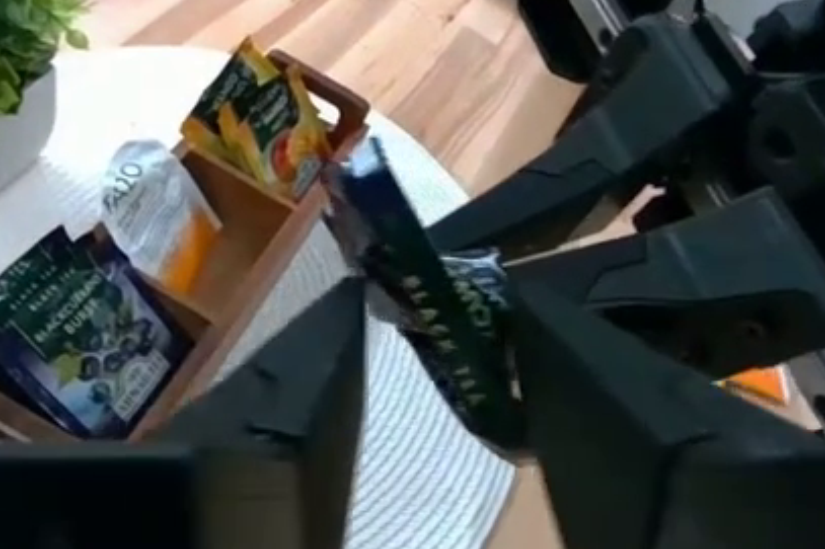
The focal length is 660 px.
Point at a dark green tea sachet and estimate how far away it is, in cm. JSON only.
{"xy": [446, 306], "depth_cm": 10.0}
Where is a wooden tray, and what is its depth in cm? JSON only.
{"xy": [270, 223], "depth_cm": 35.8}
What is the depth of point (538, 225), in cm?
14.1
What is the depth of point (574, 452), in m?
0.08
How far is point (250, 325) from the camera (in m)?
0.35
